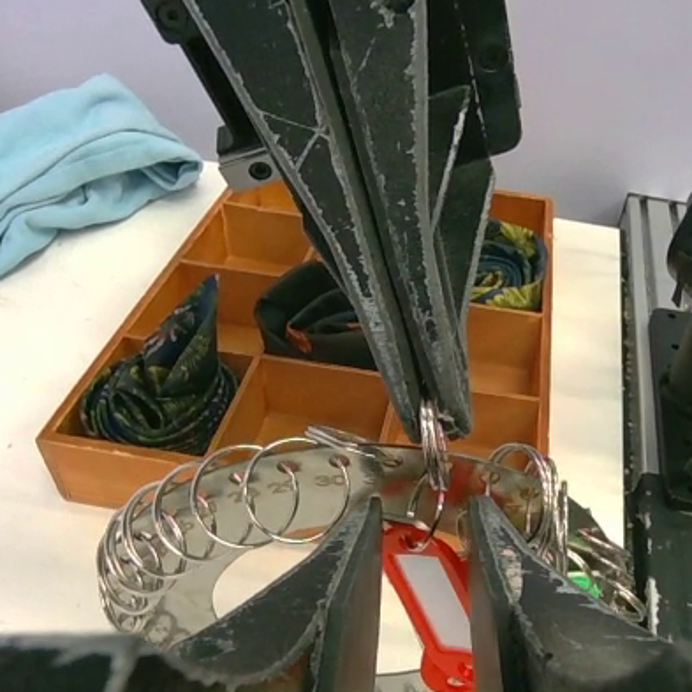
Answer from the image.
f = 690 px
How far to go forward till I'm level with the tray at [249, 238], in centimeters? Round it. Approximately 37 cm.
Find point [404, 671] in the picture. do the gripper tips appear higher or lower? In the picture, the gripper tips appear higher than point [404, 671].
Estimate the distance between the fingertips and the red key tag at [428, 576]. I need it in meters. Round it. Close to 0.02 m.
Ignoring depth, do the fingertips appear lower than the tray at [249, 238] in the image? Yes.
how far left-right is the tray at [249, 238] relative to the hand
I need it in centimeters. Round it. Close to 14 cm left.
